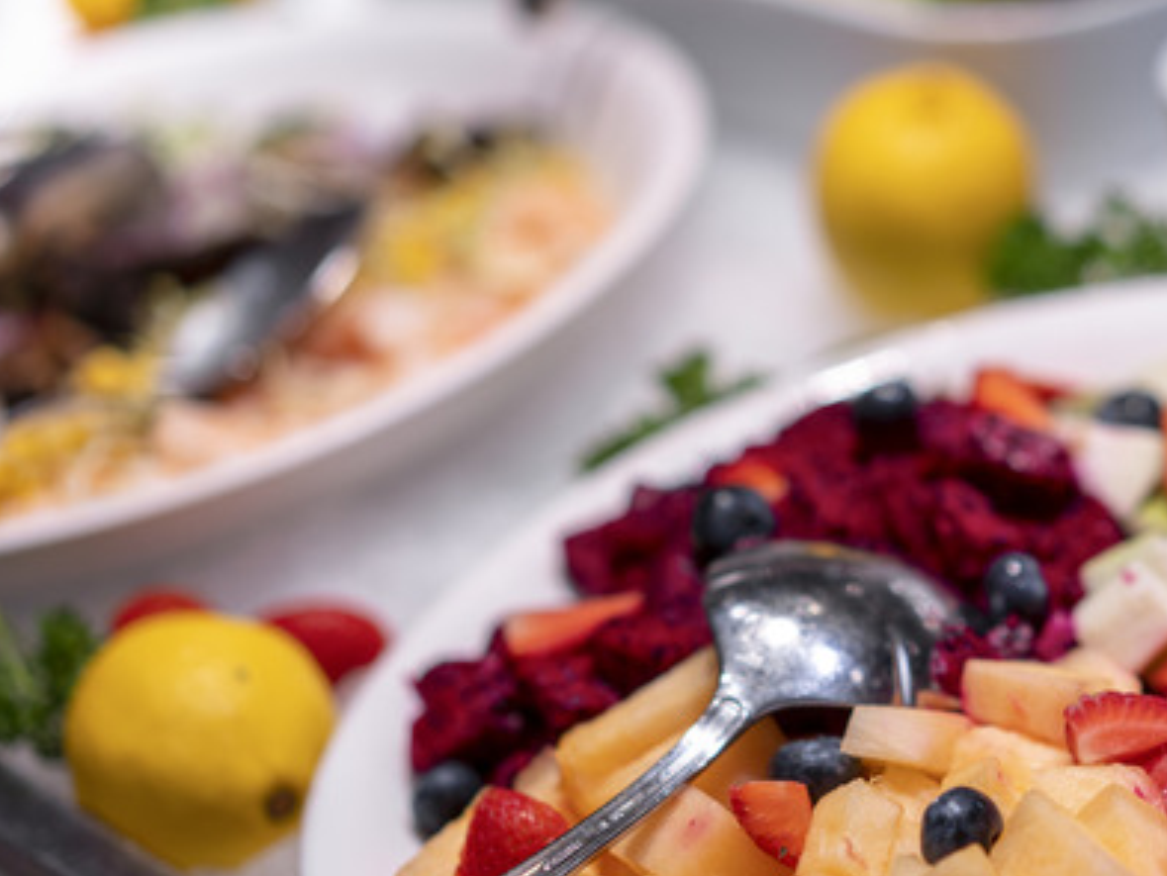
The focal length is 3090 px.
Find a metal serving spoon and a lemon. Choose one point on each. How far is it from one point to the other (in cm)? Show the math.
Metal serving spoon: pixel (758, 675), depth ≈ 69.2 cm
Lemon: pixel (197, 734), depth ≈ 74.0 cm
Offset in the image plane ≈ 13.9 cm
Depth offset = 74.0 − 69.2 = 4.8 cm
Straight-line distance = √(offset in the image plane² + depth offset²) = √(13.9² + 4.8²) = 14.7 cm
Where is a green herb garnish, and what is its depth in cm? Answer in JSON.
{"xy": [1094, 250], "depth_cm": 93.5}
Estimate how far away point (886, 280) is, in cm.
98.1
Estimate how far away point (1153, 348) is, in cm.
85.1
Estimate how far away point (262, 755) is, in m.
0.745
